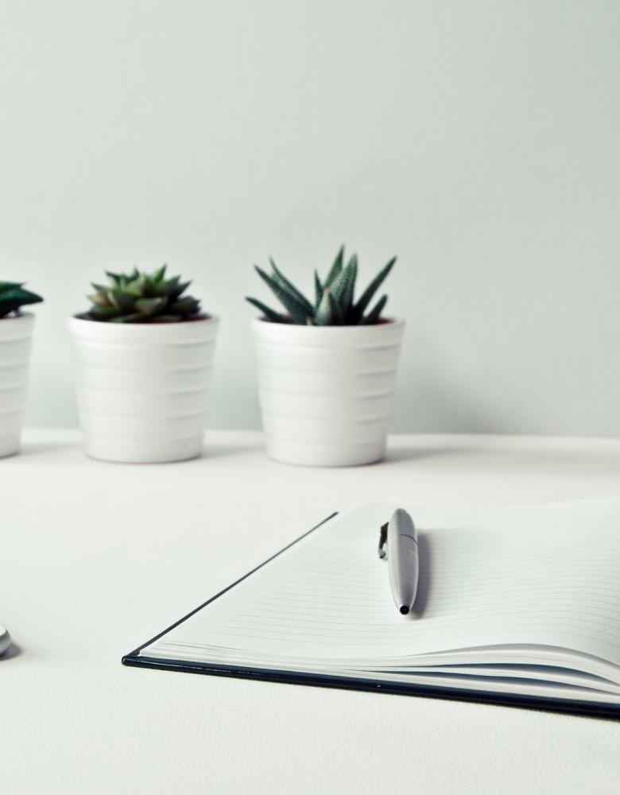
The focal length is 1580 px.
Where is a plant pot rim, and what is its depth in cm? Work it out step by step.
Pixel: (330, 328)
Edges: (252, 323), (403, 325)
Apparent span = sqrt((403 - 252)^2 + (325 - 323)^2) = 151 px
Real span: about 9.7 cm
Distance from the camera = focal length * real span / apparent span = 1580 * 9.7 / 151 = 101.5 cm
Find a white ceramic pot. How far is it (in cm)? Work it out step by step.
Pixel: (326, 391)
Edges: (318, 464), (334, 326)
Apparent span = sqrt((334 - 318)^2 + (464 - 326)^2) = 139 px
Real span: about 8.9 cm
Distance from the camera = focal length * real span / apparent span = 1580 * 8.9 / 139 = 101.2 cm
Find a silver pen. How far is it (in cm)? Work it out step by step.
Pixel: (401, 558)
Edges: (397, 508), (405, 614)
Apparent span = sqrt((405 - 397)^2 + (614 - 508)^2) = 106 px
Real span: about 4.9 cm
Distance from the camera = focal length * real span / apparent span = 1580 * 4.9 / 106 = 73.0 cm
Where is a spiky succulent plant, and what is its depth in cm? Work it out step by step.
Pixel: (325, 296)
Edges: (247, 300), (385, 295)
Apparent span = sqrt((385 - 247)^2 + (300 - 295)^2) = 138 px
Real span: about 8.9 cm
Distance from the camera = focal length * real span / apparent span = 1580 * 8.9 / 138 = 101.9 cm
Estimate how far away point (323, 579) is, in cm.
73.6
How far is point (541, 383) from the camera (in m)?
1.09
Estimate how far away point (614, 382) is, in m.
1.09
